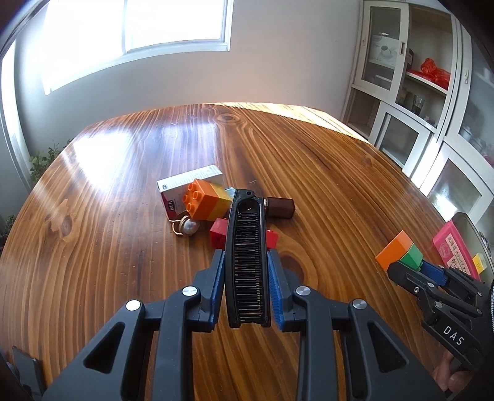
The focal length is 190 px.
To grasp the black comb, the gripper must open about 2.6 cm.
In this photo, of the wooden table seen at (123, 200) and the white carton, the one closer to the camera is the white carton.
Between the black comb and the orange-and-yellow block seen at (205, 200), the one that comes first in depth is the black comb.
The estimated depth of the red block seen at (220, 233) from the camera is 17.8 cm.
